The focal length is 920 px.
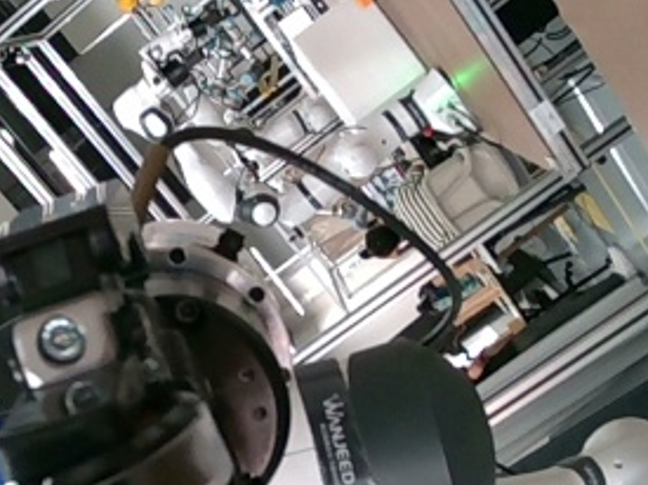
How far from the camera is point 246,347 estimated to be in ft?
1.129

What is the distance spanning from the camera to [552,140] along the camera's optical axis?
2269 mm

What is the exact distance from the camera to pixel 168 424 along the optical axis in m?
0.264

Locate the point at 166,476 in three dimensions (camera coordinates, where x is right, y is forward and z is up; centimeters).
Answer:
(-4.6, 25.8, -6.8)

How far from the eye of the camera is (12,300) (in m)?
0.272

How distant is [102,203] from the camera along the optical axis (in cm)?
27.7

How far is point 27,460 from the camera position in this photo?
0.851ft

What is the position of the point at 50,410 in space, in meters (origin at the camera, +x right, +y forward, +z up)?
(-0.081, 0.262, -0.050)

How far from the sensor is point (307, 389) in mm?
512

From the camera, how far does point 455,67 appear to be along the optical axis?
2.686 metres

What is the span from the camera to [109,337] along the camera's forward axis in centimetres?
26.8

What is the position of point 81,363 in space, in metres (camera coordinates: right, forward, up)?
(-0.073, 0.266, -0.036)
